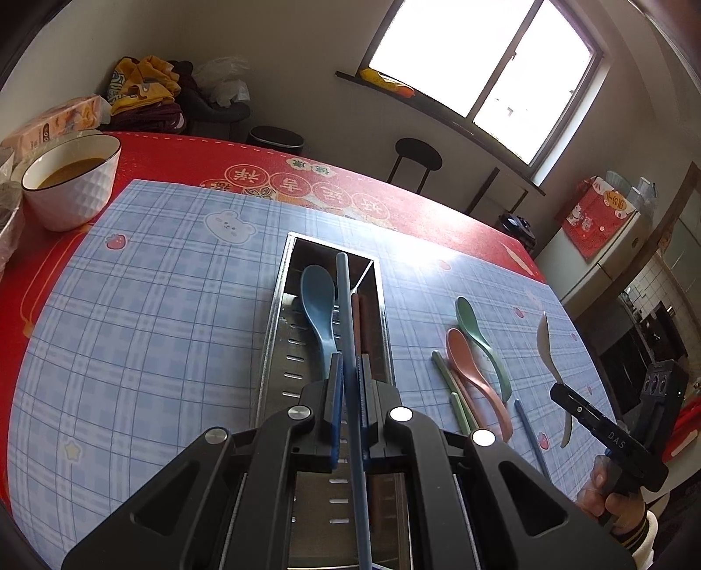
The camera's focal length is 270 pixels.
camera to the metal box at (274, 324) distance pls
Somewhere near 18.0 centimeters.
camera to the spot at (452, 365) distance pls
Somewhere near 27.2 centimeters.
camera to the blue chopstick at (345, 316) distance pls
Somewhere near 14.3 centimeters.
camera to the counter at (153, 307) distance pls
Somewhere near 18.5 centimeters.
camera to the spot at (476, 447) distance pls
Somewhere near 6.1 centimeters.
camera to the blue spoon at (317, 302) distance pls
Somewhere near 24.4 centimeters.
